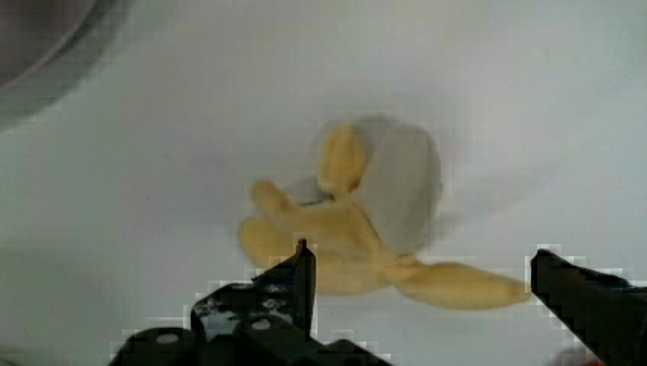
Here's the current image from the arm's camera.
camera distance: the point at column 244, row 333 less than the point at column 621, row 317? yes
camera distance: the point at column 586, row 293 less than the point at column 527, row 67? yes
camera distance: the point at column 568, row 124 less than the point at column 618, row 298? no
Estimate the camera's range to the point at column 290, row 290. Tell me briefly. Close to 12.1 cm.
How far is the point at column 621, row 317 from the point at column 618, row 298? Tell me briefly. Roughly 0.5 cm.
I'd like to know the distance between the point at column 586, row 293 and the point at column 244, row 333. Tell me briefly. approx 10.3 cm
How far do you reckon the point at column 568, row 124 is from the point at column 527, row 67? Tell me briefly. Approximately 3.4 cm.
